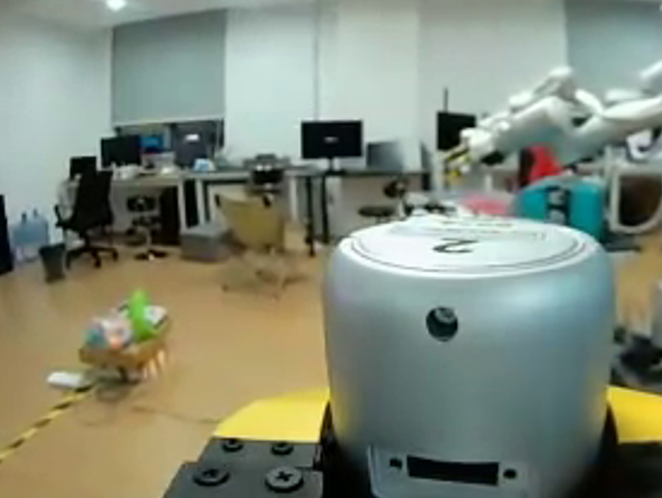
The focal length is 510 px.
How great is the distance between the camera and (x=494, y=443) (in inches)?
2.80

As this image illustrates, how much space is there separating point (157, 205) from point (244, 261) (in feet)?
4.476

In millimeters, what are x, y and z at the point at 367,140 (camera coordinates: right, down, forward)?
(325, -1004, 4689)

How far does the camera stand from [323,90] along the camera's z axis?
15.805 feet

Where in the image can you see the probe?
(468, 301)

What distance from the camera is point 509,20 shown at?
4.203 metres

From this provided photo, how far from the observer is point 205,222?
16.949 feet

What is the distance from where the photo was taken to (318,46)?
4.747m

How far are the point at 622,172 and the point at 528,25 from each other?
1663mm

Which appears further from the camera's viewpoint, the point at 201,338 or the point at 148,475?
the point at 201,338

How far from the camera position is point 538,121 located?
1.326m

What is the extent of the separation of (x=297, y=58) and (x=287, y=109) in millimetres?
509

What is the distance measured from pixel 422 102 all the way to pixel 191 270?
101.40 inches

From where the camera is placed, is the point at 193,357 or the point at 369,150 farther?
the point at 369,150

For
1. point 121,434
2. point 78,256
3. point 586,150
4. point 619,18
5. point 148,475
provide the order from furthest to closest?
1. point 78,256
2. point 619,18
3. point 121,434
4. point 148,475
5. point 586,150

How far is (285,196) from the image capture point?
4821 mm

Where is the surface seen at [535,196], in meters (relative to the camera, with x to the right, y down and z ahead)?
(0.559, -0.141, 1.316)

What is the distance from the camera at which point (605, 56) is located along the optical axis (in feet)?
13.261
